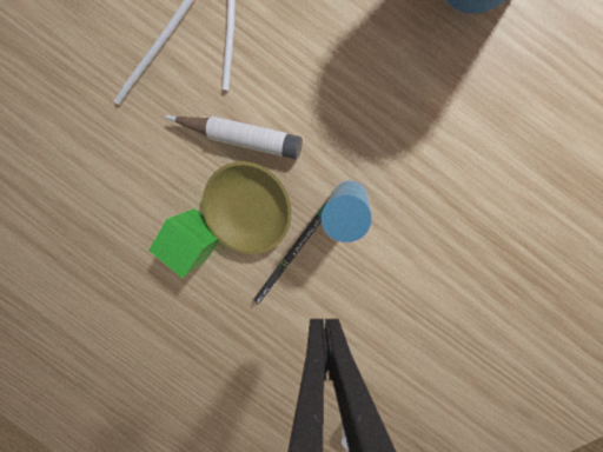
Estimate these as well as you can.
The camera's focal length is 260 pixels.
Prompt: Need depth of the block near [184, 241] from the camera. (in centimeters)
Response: Its depth is about 22cm.

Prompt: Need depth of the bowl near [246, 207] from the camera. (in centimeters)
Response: Its depth is about 24cm.

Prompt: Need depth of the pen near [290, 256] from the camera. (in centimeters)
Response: Its depth is about 24cm.

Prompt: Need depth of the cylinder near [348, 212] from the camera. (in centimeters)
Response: Its depth is about 16cm.

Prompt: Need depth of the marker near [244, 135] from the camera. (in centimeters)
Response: Its depth is about 21cm.

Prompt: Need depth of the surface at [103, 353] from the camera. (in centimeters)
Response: Its depth is about 35cm.

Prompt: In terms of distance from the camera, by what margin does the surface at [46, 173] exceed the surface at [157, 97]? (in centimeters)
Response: 5cm more distance.

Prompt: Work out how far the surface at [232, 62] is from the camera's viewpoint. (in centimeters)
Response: 21cm.

